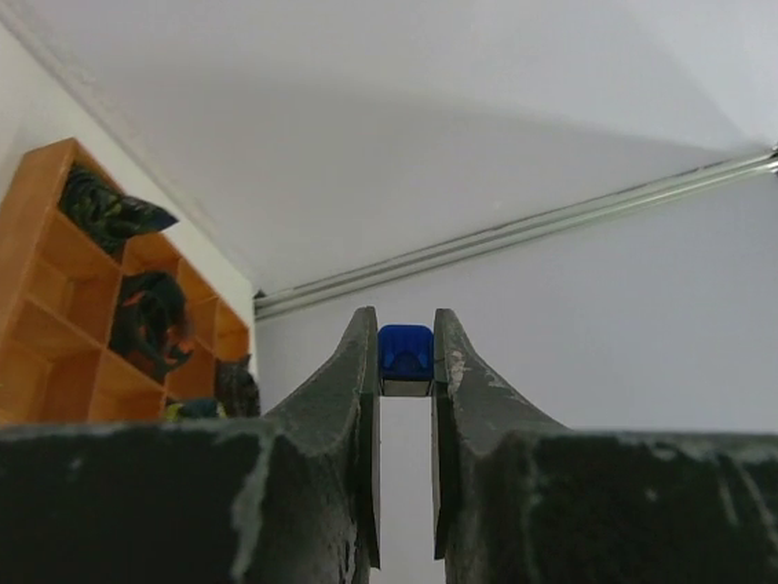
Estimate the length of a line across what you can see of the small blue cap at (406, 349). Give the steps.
Physical size: about 1.3 cm
Edge pixels: (406, 325), (406, 379)
Size in pixels = 379 - 325 = 54 px
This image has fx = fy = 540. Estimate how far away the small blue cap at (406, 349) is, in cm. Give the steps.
Depth = focal length * physical size / size in pixels = 540 * 1.3 / 54 = 13.0 cm
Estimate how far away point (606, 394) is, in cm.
78.3
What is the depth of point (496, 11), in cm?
59.9
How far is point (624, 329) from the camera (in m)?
0.830
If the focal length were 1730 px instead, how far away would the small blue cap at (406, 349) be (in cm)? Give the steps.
Depth = focal length * physical size / size in pixels = 1730 * 1.3 / 54 = 41.6 cm
